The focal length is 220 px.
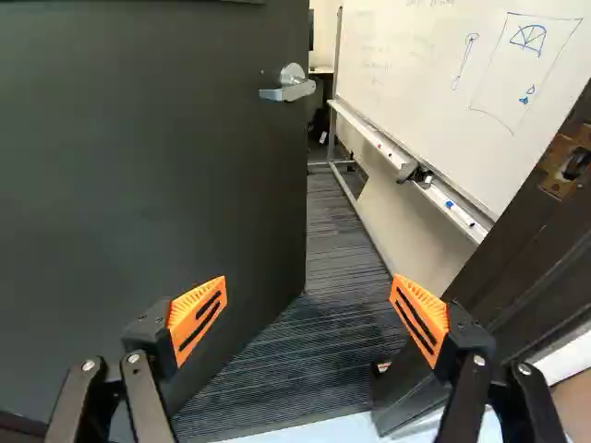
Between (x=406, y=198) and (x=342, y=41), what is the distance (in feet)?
4.194

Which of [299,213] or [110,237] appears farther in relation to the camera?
[299,213]

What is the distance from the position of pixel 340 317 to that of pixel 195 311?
3.524 feet

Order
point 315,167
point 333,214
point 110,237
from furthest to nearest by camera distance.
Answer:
point 315,167
point 333,214
point 110,237

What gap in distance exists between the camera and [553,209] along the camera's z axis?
25.5cm

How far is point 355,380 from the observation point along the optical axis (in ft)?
2.970

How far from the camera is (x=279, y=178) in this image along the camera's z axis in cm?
70.1

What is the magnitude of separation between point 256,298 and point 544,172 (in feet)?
2.892

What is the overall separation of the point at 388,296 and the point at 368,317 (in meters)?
0.174

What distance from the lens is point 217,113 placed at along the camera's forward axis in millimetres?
480

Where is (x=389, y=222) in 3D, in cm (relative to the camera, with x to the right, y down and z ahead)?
(53.5, -5.0, 136.5)

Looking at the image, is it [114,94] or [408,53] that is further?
[408,53]

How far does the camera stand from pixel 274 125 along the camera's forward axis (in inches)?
23.58

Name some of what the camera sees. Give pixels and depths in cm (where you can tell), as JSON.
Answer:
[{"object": "whiteboard", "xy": [416, 75], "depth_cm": 84.3}, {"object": "door", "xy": [157, 184], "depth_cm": 45.3}, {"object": "lever handle", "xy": [291, 84]}]

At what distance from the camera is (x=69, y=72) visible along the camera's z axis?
0.978ft

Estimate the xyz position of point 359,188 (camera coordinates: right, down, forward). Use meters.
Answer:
(0.517, -0.388, 2.015)

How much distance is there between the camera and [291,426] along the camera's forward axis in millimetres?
797

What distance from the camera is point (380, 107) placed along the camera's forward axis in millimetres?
1119
